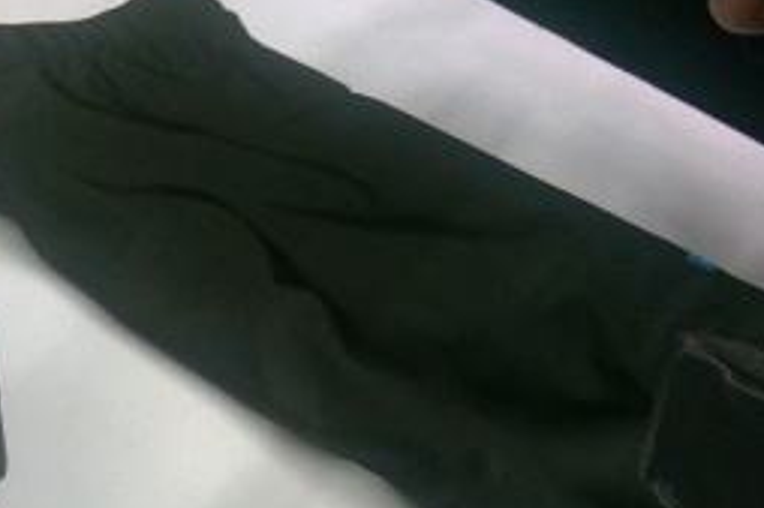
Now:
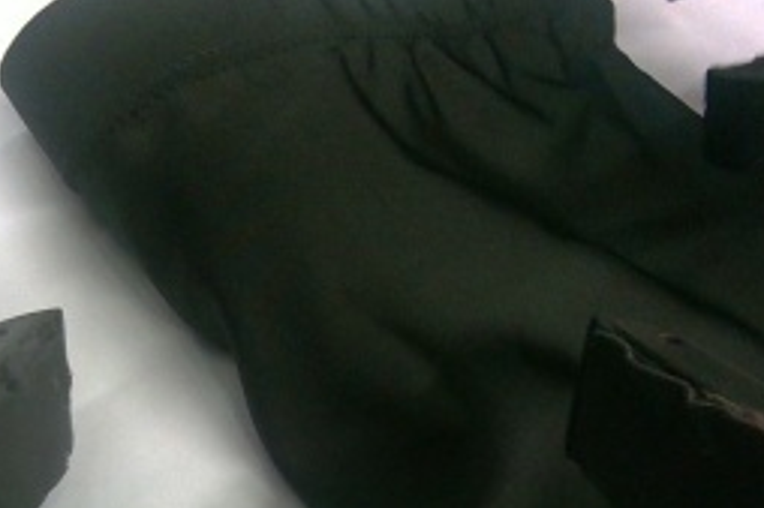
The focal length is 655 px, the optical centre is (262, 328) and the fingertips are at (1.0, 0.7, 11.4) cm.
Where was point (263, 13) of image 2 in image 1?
out of view
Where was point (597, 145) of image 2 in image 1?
[234, 91]
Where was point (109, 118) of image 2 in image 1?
out of view
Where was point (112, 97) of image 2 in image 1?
out of view
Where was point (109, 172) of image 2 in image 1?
out of view
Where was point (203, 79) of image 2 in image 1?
out of view
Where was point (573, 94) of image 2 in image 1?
[216, 68]
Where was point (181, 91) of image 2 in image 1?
out of view
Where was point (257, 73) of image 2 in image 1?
out of view
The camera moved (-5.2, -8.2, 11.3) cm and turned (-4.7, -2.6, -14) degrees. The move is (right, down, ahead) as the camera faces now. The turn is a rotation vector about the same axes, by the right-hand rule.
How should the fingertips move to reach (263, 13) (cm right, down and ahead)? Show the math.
Same point in image 1: out of view, so can't triangulate
Depth by eye ≈ 14.9 cm
Right of the camera = (x - centre x) × depth / focal length = (263 - 262) × 14.9 / 655 = 0.0 cm
Down from the camera = (y - centre y) × depth / focal length = (13 - 328) × 14.9 / 655 = -7.2 cm
Offset = (right, down, depth) - fingertips = (0.0, -7.2, 14.9) - (1.0, 0.7, 11.4) = (-1.0, -7.9, 3.5) cm
Between the fingers? no
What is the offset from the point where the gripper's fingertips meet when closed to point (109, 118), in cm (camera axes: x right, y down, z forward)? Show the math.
Same point in image 1: out of view, so can't triangulate
Depth by eye ≈ 11.4 cm
Right of the camera = (x - centre x) × depth / focal length = (109 - 262) × 11.4 / 655 = -2.7 cm
Down from the camera = (y - centre y) × depth / focal length = (118 - 328) × 11.4 / 655 = -3.7 cm
Offset = (right, down, depth) - fingertips = (-2.7, -3.7, 11.4) - (1.0, 0.7, 11.4) = (-3.7, -4.4, 0.0) cm
Between the fingers? no
